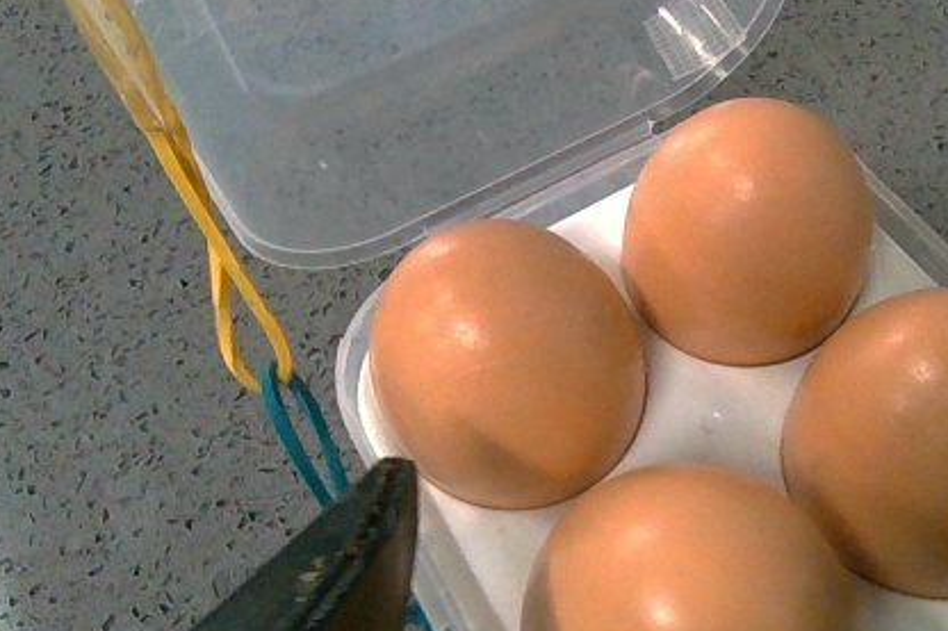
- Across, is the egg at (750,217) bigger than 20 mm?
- Yep.
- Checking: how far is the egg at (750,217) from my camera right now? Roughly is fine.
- Looks like 5 in.
